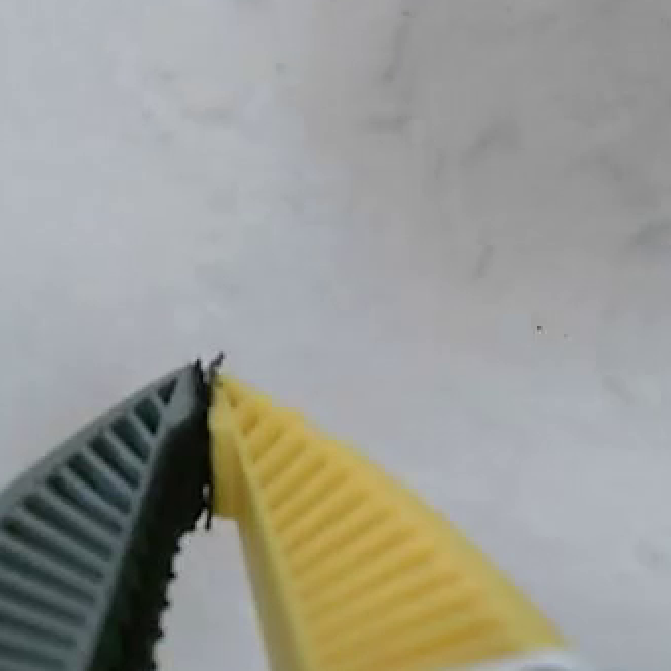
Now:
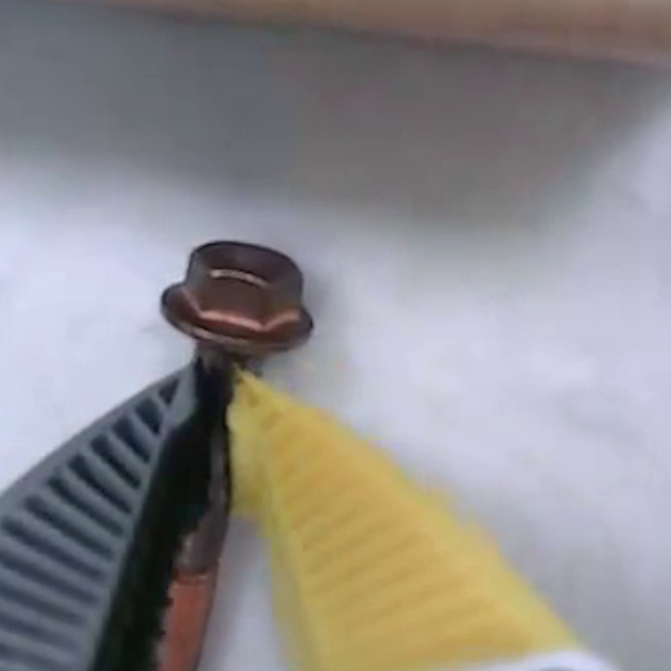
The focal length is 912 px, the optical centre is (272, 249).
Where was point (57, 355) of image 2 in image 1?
out of view
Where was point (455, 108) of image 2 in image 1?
out of view
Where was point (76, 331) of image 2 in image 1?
out of view
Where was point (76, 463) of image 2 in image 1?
on the gripper
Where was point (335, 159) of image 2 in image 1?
out of view
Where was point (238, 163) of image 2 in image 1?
out of view
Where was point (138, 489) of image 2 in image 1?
on the gripper
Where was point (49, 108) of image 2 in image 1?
out of view
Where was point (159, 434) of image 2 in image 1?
on the gripper
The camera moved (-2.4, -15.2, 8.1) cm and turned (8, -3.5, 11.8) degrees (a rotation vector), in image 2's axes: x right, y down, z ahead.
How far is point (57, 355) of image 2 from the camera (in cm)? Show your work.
Same point in image 1: out of view, so can't triangulate
Depth: about 14.4 cm
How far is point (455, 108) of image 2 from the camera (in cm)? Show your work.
Same point in image 1: out of view, so can't triangulate
Depth: about 11.9 cm
